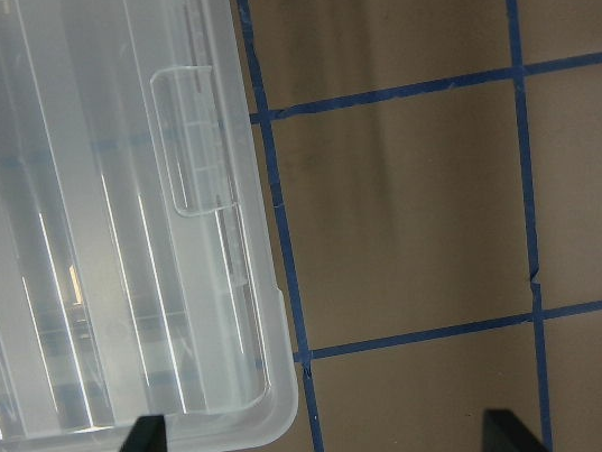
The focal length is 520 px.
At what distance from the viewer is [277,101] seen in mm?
481

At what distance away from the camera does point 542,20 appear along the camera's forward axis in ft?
1.58

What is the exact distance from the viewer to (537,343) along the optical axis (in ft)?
1.76

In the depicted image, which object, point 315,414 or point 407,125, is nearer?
point 407,125

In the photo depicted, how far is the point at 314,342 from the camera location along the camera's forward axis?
524 millimetres

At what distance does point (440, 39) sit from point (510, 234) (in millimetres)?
197

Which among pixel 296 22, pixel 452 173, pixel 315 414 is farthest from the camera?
pixel 315 414

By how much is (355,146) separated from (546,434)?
1.205ft

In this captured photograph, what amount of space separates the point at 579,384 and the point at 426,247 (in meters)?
0.22

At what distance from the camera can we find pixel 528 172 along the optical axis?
50.5cm

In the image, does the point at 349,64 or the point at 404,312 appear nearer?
the point at 349,64

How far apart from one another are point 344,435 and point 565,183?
33.5cm

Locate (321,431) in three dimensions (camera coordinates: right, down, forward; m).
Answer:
(0.021, 0.214, 0.542)

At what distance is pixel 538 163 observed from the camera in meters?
0.50

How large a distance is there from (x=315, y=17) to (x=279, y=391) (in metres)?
0.32

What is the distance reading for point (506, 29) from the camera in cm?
48.1

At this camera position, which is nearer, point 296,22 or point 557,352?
point 296,22

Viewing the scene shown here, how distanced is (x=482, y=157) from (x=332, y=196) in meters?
0.15

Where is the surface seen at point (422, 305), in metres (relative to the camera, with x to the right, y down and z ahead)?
(0.121, 0.079, 0.523)

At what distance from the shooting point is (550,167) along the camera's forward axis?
1.658 ft

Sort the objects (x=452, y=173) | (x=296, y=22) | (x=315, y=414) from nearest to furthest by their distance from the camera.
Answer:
(x=296, y=22) < (x=452, y=173) < (x=315, y=414)

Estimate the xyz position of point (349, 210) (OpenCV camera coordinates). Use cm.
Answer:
(4.6, -1.5, 50.2)

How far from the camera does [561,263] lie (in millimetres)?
523
